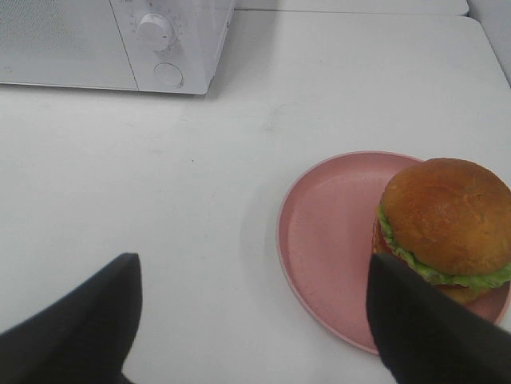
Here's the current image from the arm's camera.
<question>Starting at the burger in the picture, which horizontal direction leads toward the round button near (168, 74), left or right?
Options: right | left</question>
<answer>left</answer>
<question>If the arm slides the round button near (168, 74) to the right in the image, does that move it toward or away from the burger?
Options: toward | away from</question>
<answer>toward</answer>
<question>Suppose a depth sensor's output is colored so far things are bright and near things are dark. Which of the burger or the round button near (168, 74) shows up darker?
Options: the round button | the burger</question>
<answer>the burger</answer>
